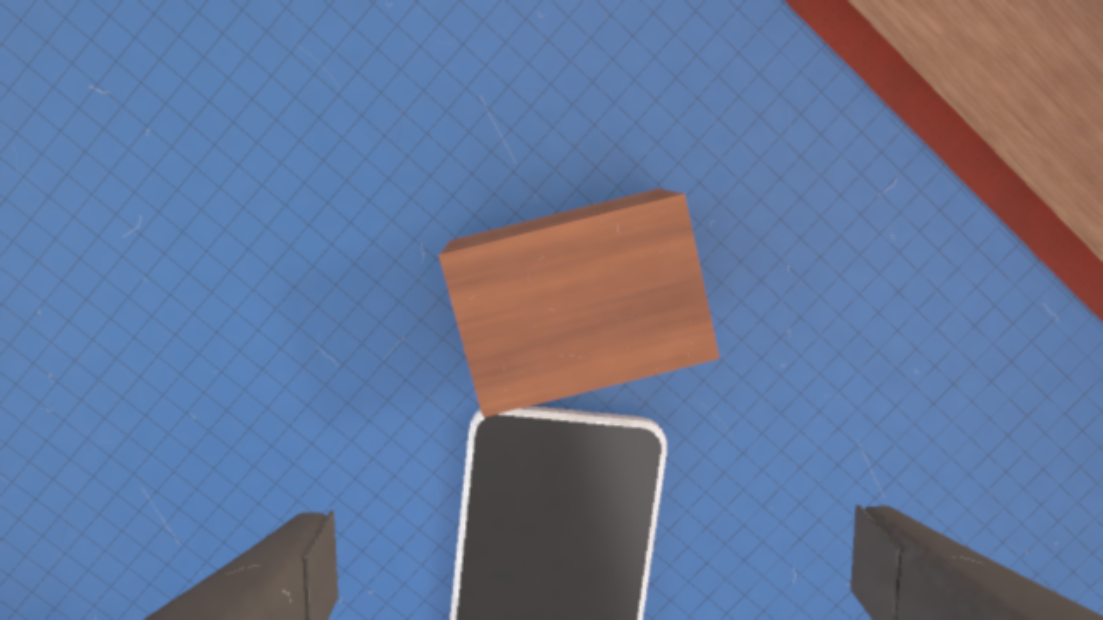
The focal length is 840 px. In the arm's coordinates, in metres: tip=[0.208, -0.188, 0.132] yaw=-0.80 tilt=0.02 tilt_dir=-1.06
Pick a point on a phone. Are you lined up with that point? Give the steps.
Phone: pixel (557, 515)
Where the gripper would land: (560, 380)
Error right in the picture ≈ 0.000 m
Error up in the picture ≈ -0.060 m
Picture right, in the arm's axes = (cos(yaw), sin(yaw)) = (cos(-0.80), sin(-0.80)) = (0.697, -0.717)
Picture up, in the arm's axes = (-sin(yaw), cos(yaw)) = (0.717, 0.697)
Move = error right × picture right + error up × picture up = 0.000 × (0.697, -0.717) + (-0.060) × (0.717, 0.697) = (-0.043, -0.042) m
Goal = tip + move = (0.208, -0.188) + (-0.043, -0.042) = (0.165, -0.230) m
Length of the move = √((-0.043)² + (-0.042)²) = 0.060 m
Lined up (within 0.02 m)? 0.060 ≥ 0.02, so no
